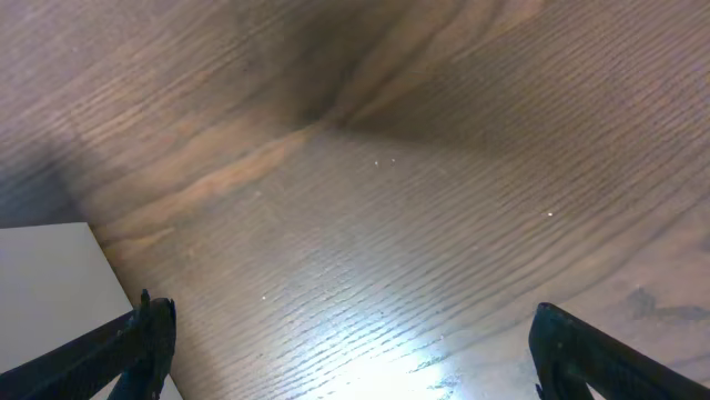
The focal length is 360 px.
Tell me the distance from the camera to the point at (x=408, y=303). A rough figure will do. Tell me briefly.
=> The depth of the point at (x=408, y=303) is 0.23 m.
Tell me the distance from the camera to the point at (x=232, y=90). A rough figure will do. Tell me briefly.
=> The depth of the point at (x=232, y=90) is 0.24 m.
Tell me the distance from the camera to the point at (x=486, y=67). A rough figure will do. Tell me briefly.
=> The depth of the point at (x=486, y=67) is 0.23 m.
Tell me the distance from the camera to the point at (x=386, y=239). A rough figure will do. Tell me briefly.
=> The depth of the point at (x=386, y=239) is 0.23 m.
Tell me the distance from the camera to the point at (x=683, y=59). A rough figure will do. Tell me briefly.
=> The depth of the point at (x=683, y=59) is 0.22 m.
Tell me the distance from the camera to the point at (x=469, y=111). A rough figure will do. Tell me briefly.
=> The depth of the point at (x=469, y=111) is 0.23 m.
